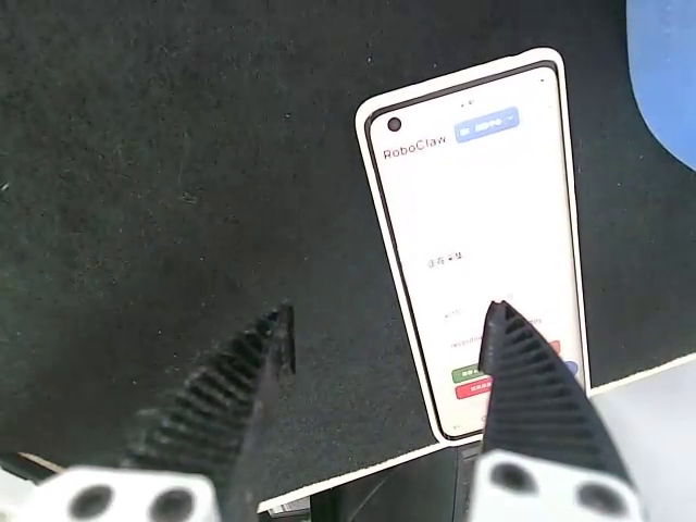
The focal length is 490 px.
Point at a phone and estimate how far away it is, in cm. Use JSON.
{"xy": [480, 250], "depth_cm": 19.2}
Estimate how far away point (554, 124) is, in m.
0.176
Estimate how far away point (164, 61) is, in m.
0.163
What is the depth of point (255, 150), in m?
0.176
